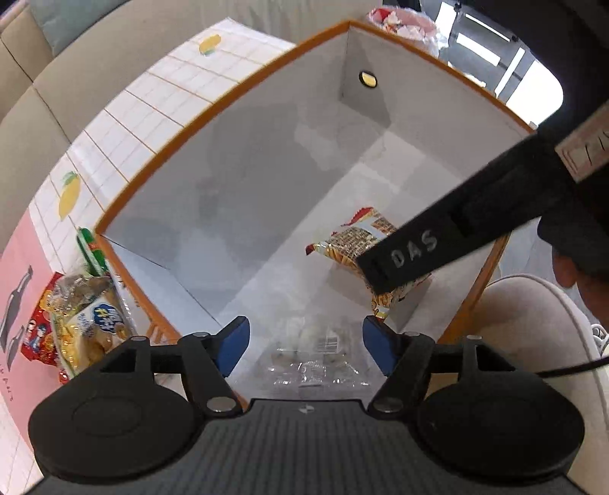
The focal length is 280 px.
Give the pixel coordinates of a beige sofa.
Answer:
[76, 64]

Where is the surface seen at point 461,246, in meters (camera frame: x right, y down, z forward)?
(0.051, -0.003, 0.083)

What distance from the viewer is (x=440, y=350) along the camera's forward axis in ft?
0.29

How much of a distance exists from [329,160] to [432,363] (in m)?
0.24

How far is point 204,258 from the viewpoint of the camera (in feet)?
0.84

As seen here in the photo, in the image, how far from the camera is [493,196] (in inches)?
2.71

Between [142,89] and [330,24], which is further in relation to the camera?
[330,24]

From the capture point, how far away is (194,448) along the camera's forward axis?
0.04 metres

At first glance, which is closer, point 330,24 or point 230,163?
point 230,163

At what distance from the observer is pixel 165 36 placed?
0.38m

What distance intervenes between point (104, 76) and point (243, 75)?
329 millimetres

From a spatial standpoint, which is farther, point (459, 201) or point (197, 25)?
point (197, 25)

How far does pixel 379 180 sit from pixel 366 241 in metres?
0.11

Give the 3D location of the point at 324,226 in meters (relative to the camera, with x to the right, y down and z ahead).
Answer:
(0.018, -0.026, 0.265)

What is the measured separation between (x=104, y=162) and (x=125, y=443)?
0.40 m

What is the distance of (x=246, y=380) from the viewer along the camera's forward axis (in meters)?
0.23

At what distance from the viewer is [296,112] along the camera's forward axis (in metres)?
0.26

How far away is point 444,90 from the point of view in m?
0.21
